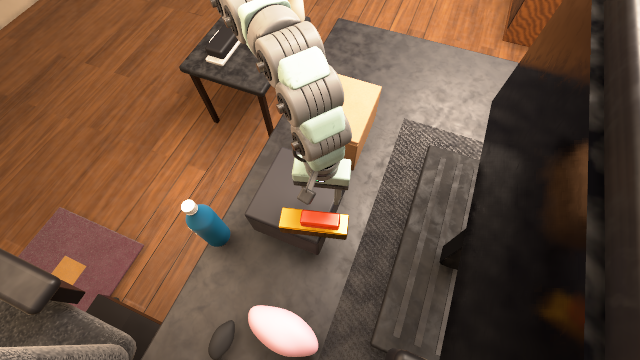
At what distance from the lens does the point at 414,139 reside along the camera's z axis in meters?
0.989

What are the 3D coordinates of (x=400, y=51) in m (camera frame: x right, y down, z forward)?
(0.307, -0.491, 1.180)

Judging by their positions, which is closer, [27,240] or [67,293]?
[67,293]

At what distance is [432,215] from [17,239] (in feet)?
6.849

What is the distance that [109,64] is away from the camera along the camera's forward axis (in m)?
2.227

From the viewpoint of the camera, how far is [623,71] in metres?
0.331

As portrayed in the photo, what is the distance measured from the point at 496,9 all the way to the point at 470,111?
1989 mm

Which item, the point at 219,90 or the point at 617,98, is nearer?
the point at 617,98

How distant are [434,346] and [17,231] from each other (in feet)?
6.961

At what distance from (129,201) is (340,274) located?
57.50 inches

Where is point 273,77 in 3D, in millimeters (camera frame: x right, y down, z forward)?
(-65, -144, 435)

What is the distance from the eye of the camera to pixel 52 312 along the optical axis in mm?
961

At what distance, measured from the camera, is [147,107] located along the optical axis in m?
2.040

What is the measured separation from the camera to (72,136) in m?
1.943

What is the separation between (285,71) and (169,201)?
155.8 cm

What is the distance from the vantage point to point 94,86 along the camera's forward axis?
2.132 metres

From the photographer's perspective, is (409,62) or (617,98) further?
(409,62)

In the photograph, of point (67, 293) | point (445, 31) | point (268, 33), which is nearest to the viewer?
point (268, 33)

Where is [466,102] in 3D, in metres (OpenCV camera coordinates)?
(0.504, -0.266, 1.062)

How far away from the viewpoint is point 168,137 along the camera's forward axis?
75.92 inches

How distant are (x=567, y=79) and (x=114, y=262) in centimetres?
186.9

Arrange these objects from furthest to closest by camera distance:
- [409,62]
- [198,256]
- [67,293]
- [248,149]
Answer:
[248,149], [198,256], [409,62], [67,293]

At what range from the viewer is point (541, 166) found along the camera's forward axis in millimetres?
402
